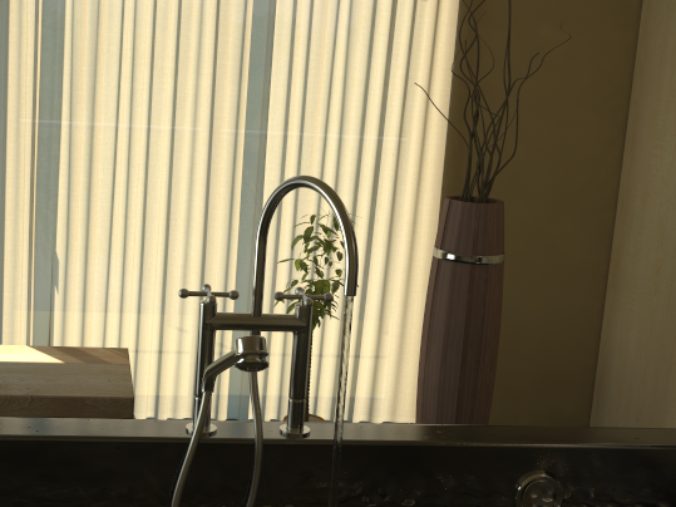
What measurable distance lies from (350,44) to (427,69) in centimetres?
30

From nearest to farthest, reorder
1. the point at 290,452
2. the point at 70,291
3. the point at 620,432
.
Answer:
1. the point at 290,452
2. the point at 620,432
3. the point at 70,291

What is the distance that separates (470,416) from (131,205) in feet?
4.54

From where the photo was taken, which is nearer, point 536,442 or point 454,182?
point 536,442

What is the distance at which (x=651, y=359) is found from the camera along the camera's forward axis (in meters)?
4.07

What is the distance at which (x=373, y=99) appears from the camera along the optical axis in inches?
159

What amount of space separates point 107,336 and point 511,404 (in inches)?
62.9

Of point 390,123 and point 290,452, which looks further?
point 390,123

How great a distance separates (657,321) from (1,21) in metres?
2.50

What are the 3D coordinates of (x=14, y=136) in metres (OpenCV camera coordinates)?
(-1.13, -0.41, 3.78)

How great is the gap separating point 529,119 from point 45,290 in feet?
6.19

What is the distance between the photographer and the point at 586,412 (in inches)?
177

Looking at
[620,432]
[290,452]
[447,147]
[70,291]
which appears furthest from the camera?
[447,147]

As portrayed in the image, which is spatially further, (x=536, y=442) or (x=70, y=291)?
(x=70, y=291)

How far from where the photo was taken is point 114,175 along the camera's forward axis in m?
3.88

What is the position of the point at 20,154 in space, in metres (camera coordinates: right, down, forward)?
(-1.11, -0.34, 3.79)

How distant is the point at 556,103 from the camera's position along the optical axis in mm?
4229

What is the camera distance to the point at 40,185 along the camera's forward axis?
384 cm

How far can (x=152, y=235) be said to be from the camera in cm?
394

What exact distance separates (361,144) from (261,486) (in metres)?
2.31

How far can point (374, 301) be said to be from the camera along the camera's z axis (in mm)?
4193

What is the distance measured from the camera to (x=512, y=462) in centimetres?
199

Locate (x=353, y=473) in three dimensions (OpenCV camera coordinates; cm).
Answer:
(2, 38, 192)
